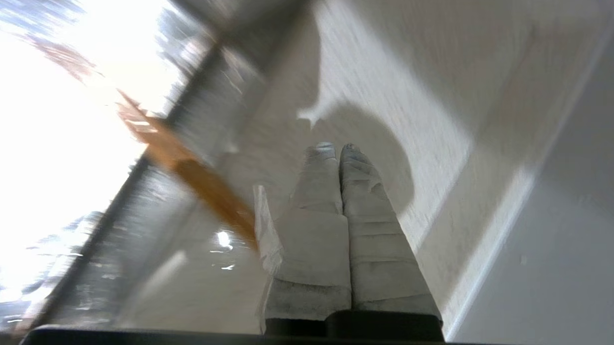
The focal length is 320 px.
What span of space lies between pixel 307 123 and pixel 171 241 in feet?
0.343

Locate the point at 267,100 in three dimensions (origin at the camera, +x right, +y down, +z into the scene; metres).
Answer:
(-0.023, -0.042, 0.187)

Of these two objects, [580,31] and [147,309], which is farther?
[580,31]

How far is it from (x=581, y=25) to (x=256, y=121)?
258mm

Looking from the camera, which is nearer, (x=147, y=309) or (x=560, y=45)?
(x=147, y=309)

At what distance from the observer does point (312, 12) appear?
188 millimetres

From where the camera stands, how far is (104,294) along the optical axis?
179 millimetres

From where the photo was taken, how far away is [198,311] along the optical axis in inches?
7.15

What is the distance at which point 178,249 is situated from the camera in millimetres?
181

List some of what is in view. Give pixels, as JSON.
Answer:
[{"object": "chopstick", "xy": [203, 188]}]

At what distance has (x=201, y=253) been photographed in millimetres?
181

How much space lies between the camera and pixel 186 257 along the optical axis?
0.180 metres

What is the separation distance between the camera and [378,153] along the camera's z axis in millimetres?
217

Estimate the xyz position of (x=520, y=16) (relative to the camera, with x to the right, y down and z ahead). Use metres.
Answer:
(0.168, -0.122, 0.252)

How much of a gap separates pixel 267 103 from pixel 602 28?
0.260 m

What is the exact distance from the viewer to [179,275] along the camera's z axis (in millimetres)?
178

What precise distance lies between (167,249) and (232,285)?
42 mm
